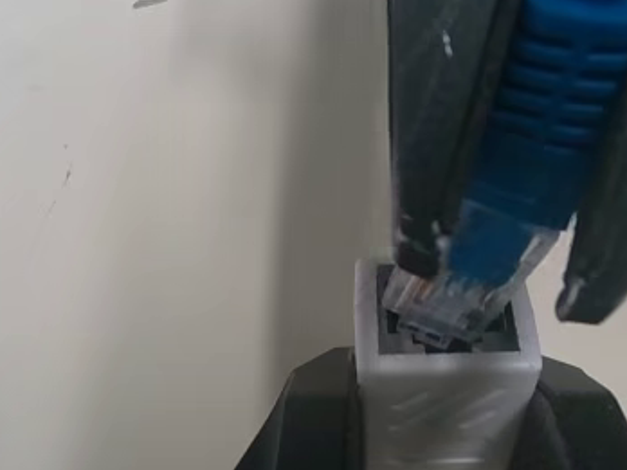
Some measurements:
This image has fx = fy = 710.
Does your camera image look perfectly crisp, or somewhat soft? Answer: Somewhat soft and blurry.
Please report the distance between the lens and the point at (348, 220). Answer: Approx. 13.7 cm.
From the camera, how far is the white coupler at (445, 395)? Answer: Approx. 7.9 cm.
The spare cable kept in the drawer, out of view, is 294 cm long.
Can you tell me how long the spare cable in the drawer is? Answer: The spare cable in the drawer is 294 cm long.
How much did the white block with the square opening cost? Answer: I can't tell from the photo.
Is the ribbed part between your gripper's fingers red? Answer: No, it's blue.
